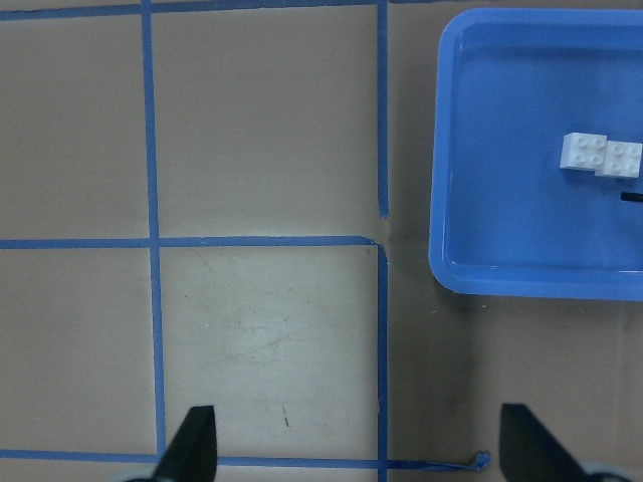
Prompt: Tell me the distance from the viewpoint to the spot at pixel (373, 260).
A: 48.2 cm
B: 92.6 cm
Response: A

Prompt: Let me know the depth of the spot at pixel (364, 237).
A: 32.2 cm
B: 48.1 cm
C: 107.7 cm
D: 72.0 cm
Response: B

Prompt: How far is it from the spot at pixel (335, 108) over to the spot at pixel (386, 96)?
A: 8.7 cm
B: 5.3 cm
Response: B

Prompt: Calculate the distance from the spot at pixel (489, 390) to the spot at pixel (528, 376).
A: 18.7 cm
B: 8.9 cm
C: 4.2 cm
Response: C

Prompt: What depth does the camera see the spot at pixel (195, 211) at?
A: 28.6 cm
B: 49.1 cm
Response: B

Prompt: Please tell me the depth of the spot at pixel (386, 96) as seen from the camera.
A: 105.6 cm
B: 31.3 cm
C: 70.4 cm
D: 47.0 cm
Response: D

